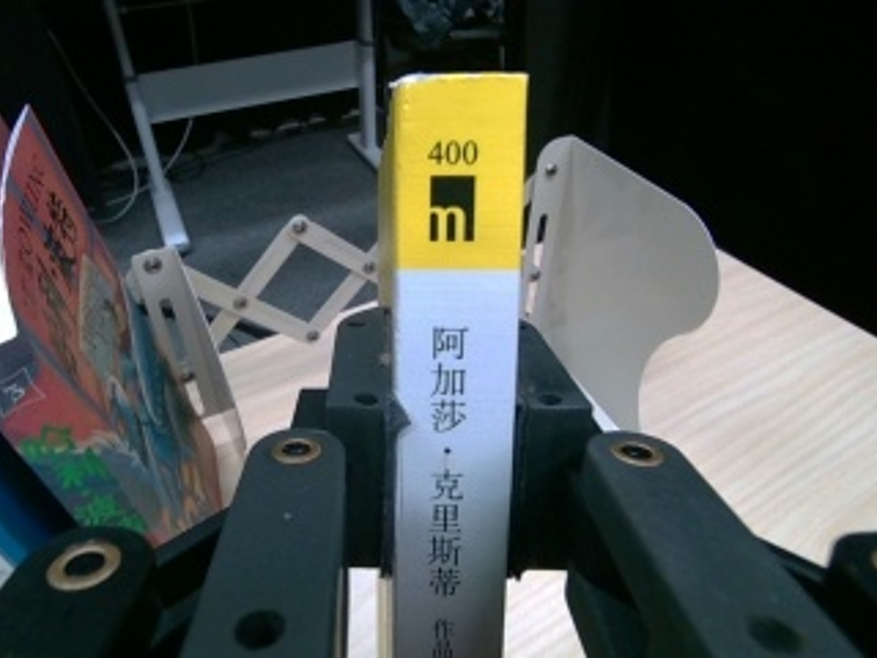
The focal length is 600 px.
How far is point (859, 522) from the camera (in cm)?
35.9
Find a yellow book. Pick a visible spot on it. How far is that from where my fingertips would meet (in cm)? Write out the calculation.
Where the fingertips would meet: pixel (433, 362), depth ~ 11.2 cm
Yellow book: pixel (450, 160), depth ~ 7.3 cm
Forward = object depth - fingertip depth = 7.3 - 11.2 = -3.9 cm
Right of the fingertips ~ -0.2 cm
Down from the fingertips ~ -2.7 cm
Straight-line distance = sqrt(forward**2 + right**2 + down**2) = sqrt((-3.9)**2 + (-0.2)**2 + (-2.7)**2) = 4.7 cm
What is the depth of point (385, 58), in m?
1.99
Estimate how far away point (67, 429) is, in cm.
15.2
